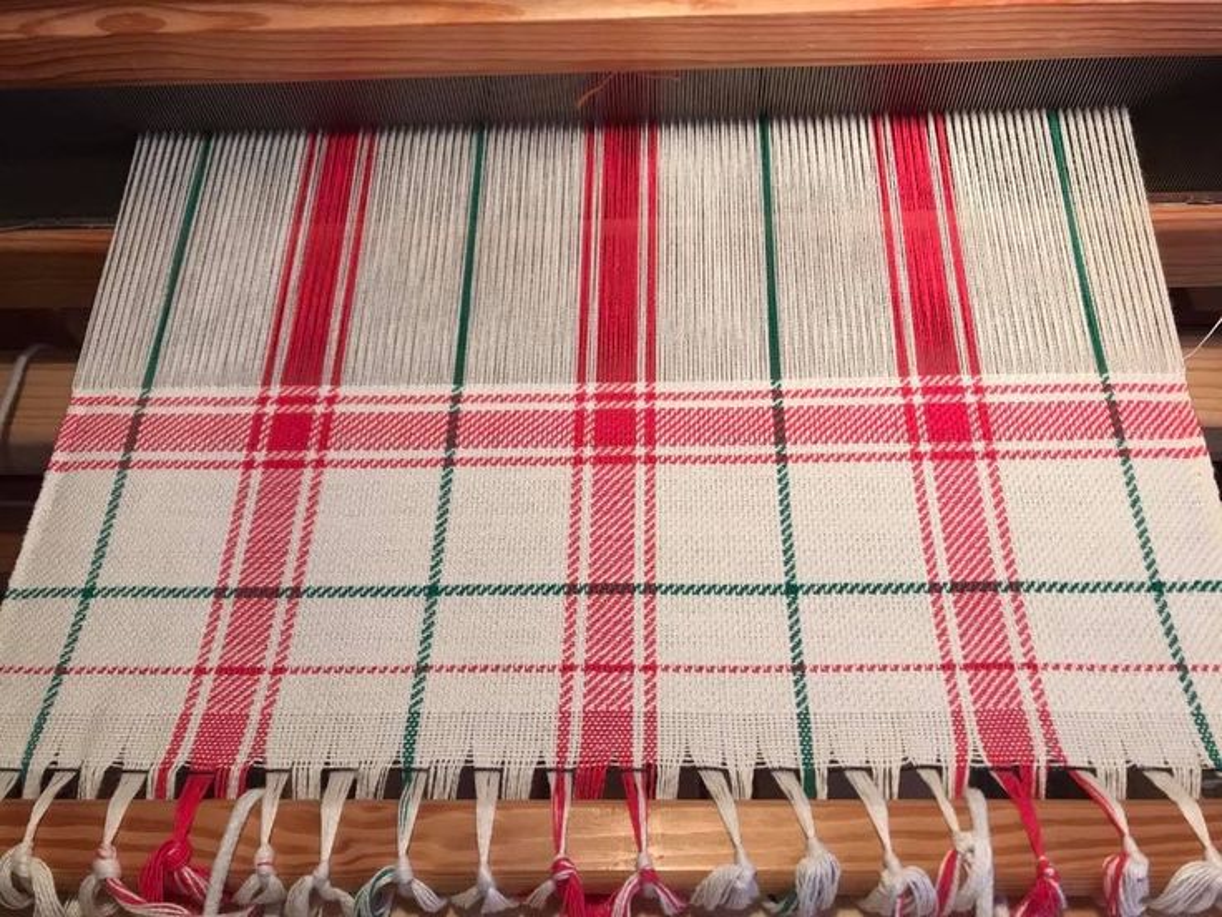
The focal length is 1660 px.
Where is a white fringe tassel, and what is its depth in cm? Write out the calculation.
Pixel: (894, 872)
Edges: (859, 771), (914, 916)
Apparent size = sqrt((914 - 859)^2 + (916 - 771)^2) = 155 px
Real size: about 5.2 cm
Depth = focal length * real size / apparent size = 1660 * 5.2 / 155 = 55.7 cm
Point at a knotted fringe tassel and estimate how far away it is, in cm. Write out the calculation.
Pixel: (483, 844)
Edges: (483, 912), (487, 771)
Apparent size = sqrt((487 - 483)^2 + (912 - 771)^2) = 141 px
Real size: about 4.9 cm
Depth = focal length * real size / apparent size = 1660 * 4.9 / 141 = 57.7 cm
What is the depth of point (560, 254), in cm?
72.4
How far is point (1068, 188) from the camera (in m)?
0.72
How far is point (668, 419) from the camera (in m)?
0.67
